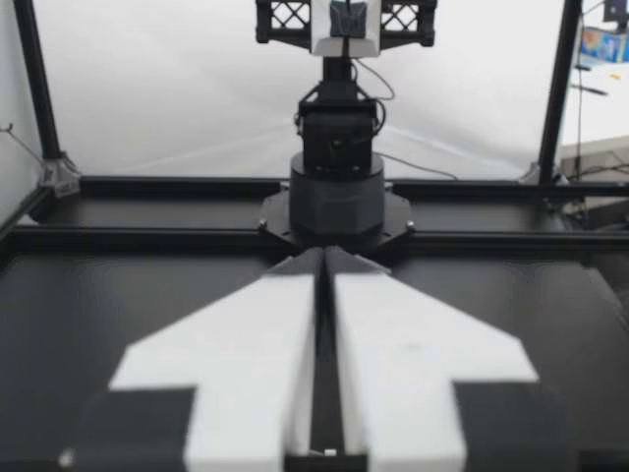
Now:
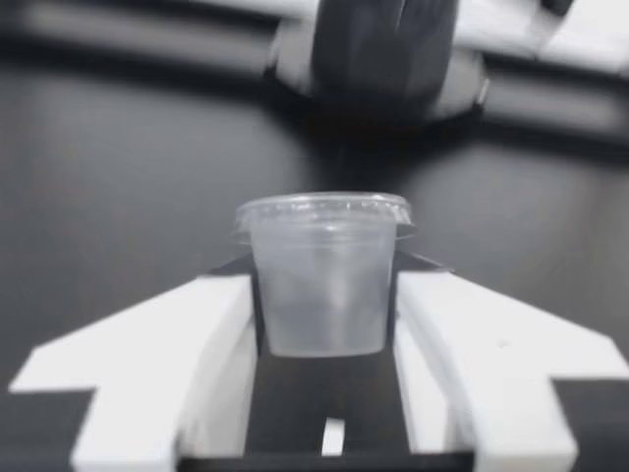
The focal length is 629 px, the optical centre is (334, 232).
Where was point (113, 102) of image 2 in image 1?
[162, 271]
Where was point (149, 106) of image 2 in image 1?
[187, 270]
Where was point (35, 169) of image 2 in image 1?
[126, 328]
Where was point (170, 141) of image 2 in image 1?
[206, 293]
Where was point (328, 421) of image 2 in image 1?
[332, 452]
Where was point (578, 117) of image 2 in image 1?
[487, 222]
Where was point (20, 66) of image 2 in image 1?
[94, 255]
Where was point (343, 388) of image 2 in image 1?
[338, 433]
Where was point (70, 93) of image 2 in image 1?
[133, 270]
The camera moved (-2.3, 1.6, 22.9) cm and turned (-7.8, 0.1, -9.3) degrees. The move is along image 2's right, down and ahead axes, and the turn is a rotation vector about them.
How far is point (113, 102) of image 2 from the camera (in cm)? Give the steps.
Match in image 1: (162, 271)
Lens distortion: small
Without the rotation = (162, 271) rotated by (7.8, -0.1, 9.3) degrees = (163, 157)
Disparity in y = 157 - 102 = 55 px
Pixels from centre = 157 - 232 = -75 px
Depth = (focal length × move down - pixels from centre × move ahead) / disparity = (629 × 1.6 - (-75) × 22.9) / 55 = (1006.4 - (-1717.5)) / 55 = 2723.9 / 55 = 49.5 cm
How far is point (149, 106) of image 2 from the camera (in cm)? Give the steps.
Match in image 1: (187, 270)
Lens distortion: small
Without the rotation = (187, 270) rotated by (7.8, -0.1, 9.3) degrees = (188, 160)
Disparity in y = 160 - 106 = 54 px
Pixels from centre = 160 - 232 = -72 px
Depth = (focal length × move down - pixels from centre × move ahead) / disparity = (629 × 1.6 - (-72) × 22.9) / 54 = (1006.4 - (-1648.8)) / 54 = 2655.2 / 54 = 49.2 cm
